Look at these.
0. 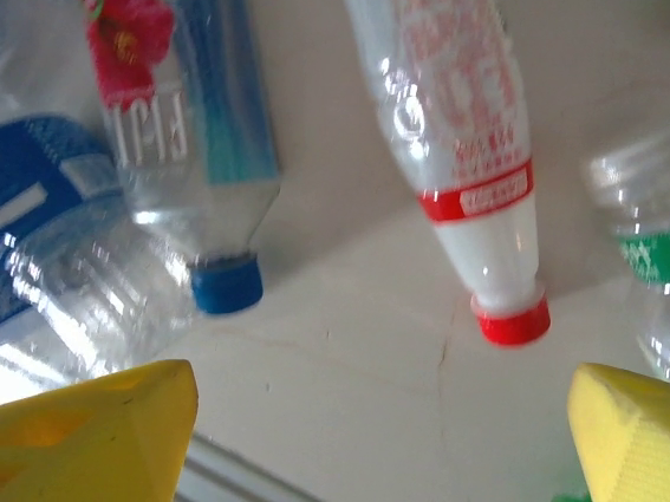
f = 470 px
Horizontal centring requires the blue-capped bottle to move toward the right.
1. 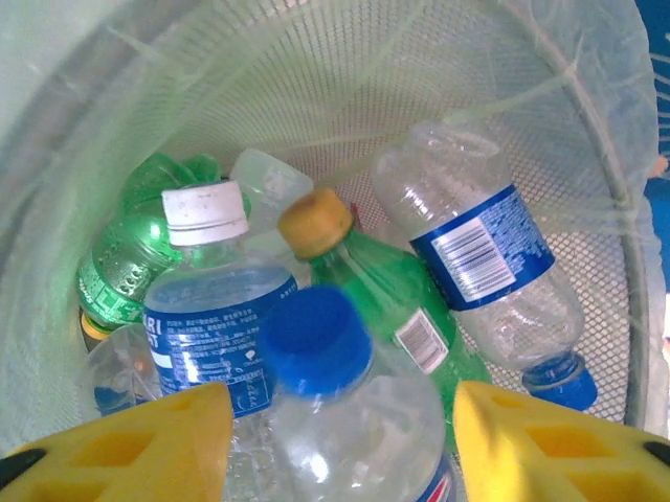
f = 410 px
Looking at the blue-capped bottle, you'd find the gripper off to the left in this shot.
